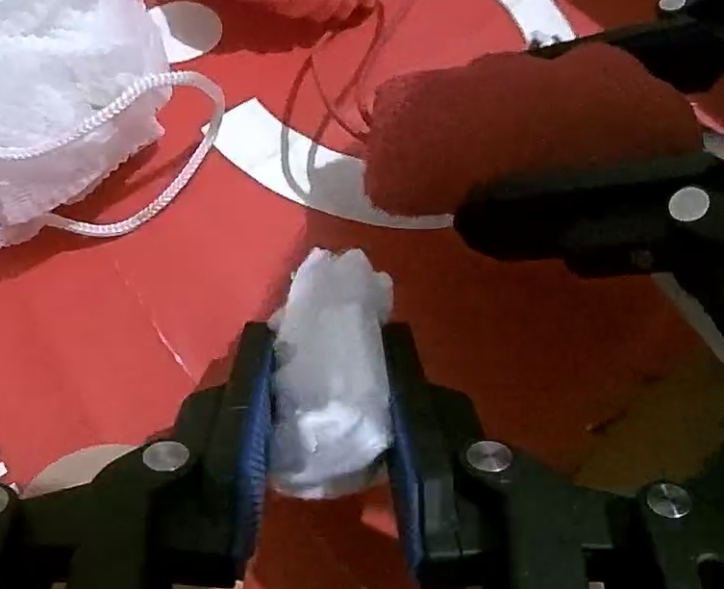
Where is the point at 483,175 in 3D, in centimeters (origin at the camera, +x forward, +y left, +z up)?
(11.6, -2.4, 2.3)

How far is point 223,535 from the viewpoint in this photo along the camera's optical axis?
7.1 centimetres

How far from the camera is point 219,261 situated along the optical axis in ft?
0.49

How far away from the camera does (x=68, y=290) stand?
0.14 meters

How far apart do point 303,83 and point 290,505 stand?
120 mm

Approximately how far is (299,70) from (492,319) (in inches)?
3.76

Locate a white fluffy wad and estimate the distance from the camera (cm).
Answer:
(338,357), 10.2 cm

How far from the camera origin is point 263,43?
0.581 ft

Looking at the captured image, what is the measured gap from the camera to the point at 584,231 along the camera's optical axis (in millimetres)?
100

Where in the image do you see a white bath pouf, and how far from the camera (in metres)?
(2, 97), 0.105 metres

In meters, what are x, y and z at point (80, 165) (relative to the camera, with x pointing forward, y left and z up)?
(0.122, 0.064, 0.028)

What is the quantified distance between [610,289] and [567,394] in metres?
0.03

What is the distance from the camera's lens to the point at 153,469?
76mm

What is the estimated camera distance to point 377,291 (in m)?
0.12

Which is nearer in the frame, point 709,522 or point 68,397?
point 709,522

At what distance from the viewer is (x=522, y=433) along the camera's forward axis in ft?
0.45

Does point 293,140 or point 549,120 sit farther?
point 293,140

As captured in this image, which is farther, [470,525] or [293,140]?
[293,140]

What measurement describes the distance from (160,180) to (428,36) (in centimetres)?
10.0
